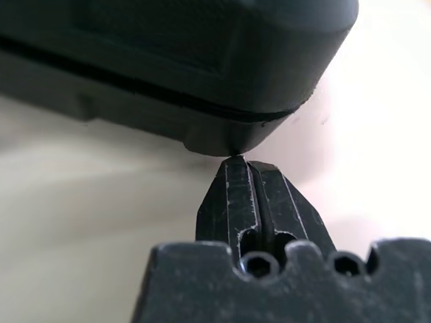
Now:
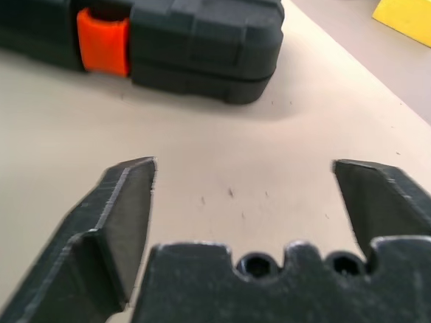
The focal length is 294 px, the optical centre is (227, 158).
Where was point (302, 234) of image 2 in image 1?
out of view
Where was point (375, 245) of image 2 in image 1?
on the gripper
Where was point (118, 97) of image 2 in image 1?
out of view
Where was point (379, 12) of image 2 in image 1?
out of view
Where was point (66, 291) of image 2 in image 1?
on the gripper
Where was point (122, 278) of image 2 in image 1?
on the gripper
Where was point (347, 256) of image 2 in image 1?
on the gripper
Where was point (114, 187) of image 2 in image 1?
on the gripper
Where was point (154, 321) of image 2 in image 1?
on the gripper
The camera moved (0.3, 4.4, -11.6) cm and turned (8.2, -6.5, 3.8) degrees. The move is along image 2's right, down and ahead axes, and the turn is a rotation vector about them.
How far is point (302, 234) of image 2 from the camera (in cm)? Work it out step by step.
In image 1: out of view, so can't triangulate
Estimated depth ≈ 16.7 cm
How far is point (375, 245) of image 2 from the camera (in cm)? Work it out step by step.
In image 1: it moves with the camera, so can't triangulate
Estimated depth ≈ 5.5 cm
